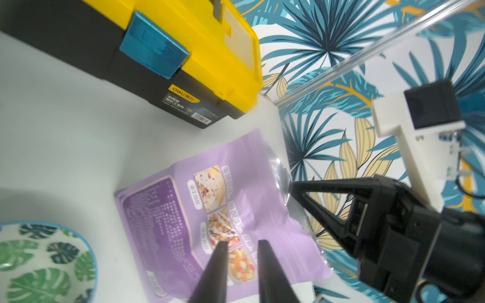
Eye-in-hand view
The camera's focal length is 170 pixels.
- Gripper frame: the leaf-patterned breakfast bowl at <48, 261>'s up/down offset from the tool axis?
- Down by 8.9cm
- Is the leaf-patterned breakfast bowl at <48, 261> still farther away than 2cm along the line the tool tip is pointing?
- Yes
- hmm, the leaf-patterned breakfast bowl at <48, 261>... left of my hand or right?
- Left
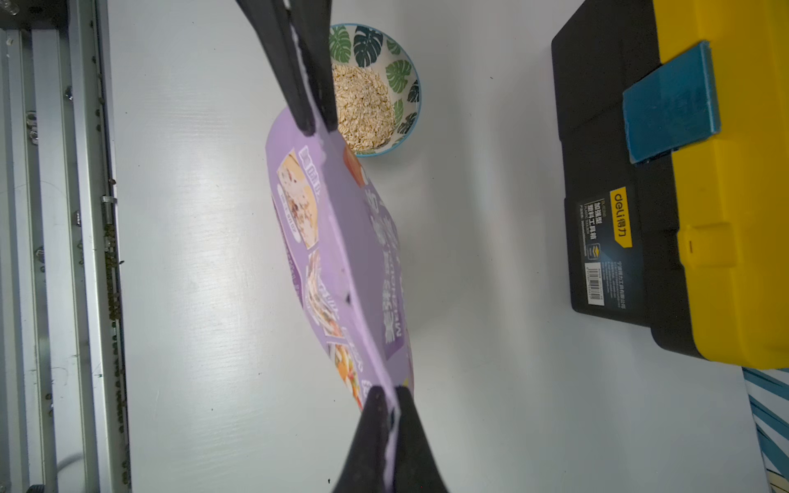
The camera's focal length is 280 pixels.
- Gripper frame: the bowl at <360, 45>'s up/down offset from the tool axis?
- Up by 12.9cm
- Is the bowl at <360, 45> still farther away than 50cm along the line the tool tip is pointing?
- No
- hmm, the bowl at <360, 45>... left of my hand or right?
- Left
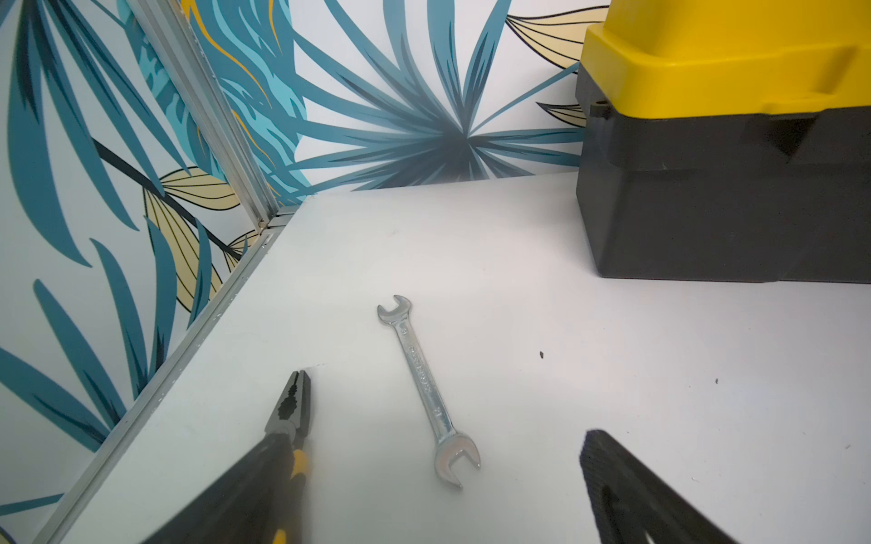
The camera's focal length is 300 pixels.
- Gripper frame: the wrench at <455, 443>'s up/down offset from the tool axis?
- Down by 8.2cm
- Is the wrench at <455, 443> still farther away than 10cm along the line the tool tip is pointing?
- No
- hmm, the wrench at <455, 443>... left of my hand or right?
- Right
